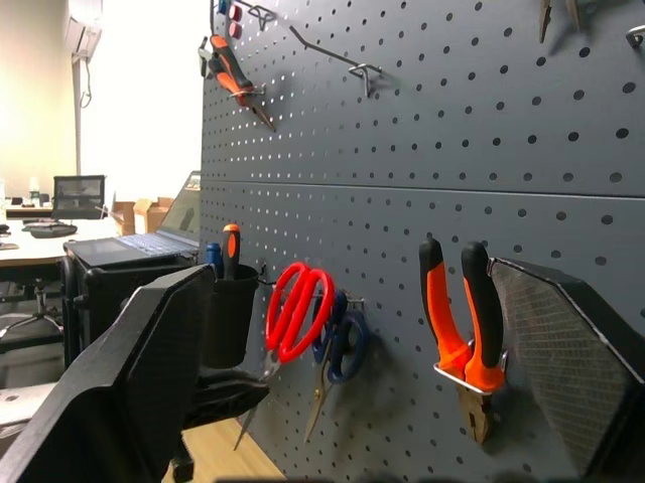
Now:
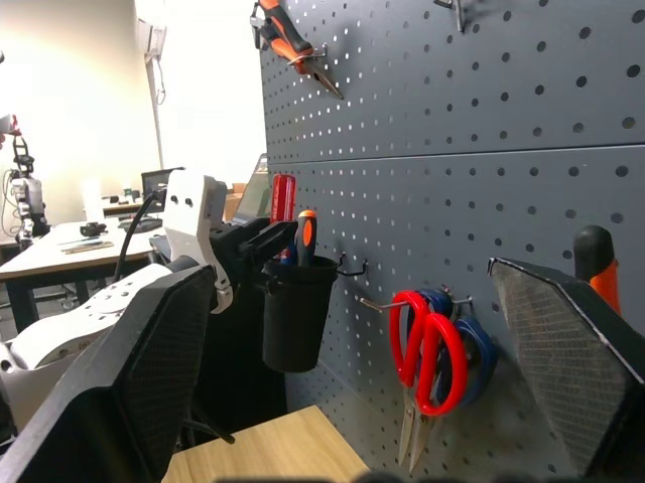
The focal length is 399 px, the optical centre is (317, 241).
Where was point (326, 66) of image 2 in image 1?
[263, 103]
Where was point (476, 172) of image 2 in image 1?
[371, 201]
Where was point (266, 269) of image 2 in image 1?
hidden
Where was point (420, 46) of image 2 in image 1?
[338, 101]
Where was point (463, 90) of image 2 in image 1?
[366, 138]
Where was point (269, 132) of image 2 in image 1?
[205, 151]
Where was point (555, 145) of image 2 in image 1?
[422, 186]
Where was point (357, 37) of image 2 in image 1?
[291, 84]
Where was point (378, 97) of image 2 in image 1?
[304, 134]
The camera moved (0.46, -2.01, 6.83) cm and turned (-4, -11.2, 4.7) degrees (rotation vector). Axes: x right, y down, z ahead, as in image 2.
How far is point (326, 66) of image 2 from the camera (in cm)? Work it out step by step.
Match in image 1: (263, 103)
Lens distortion: small
Without the rotation = (263, 103) rotated by (4, 11.2, -4.7) degrees = (328, 74)
Disparity in y = 74 - 66 = 8 px, too small to triangulate
Depth ≈ 42.6 cm
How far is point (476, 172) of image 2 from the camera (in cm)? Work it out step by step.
Match in image 1: (371, 201)
Lens distortion: small
Without the rotation = (371, 201) rotated by (4, 11.2, -4.7) degrees = (450, 162)
Disparity in x = 450 - 476 = -26 px
Pixels from centre = 450 - 317 = 133 px
Depth = (focal length * move right - pixels from centre * move ahead) / disparity = (399 * 0.46 - 133 * 6.83) / (-26) = (183.54 - 908.39) / (-26) = -724.85 / (-26) = 27.9 cm
